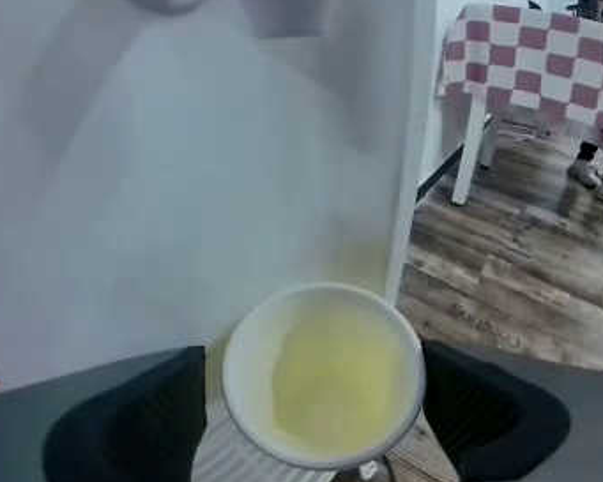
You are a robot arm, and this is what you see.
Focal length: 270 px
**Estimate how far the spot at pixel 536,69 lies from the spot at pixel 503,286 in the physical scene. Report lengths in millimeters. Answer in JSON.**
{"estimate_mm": 635}

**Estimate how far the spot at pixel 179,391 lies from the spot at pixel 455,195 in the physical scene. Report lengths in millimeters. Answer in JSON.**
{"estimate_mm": 1085}

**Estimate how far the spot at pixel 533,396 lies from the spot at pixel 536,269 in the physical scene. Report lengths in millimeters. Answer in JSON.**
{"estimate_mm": 942}

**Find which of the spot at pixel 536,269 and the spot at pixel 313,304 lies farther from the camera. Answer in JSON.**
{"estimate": "spot at pixel 536,269"}

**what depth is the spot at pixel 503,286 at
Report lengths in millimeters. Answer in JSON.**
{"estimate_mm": 659}

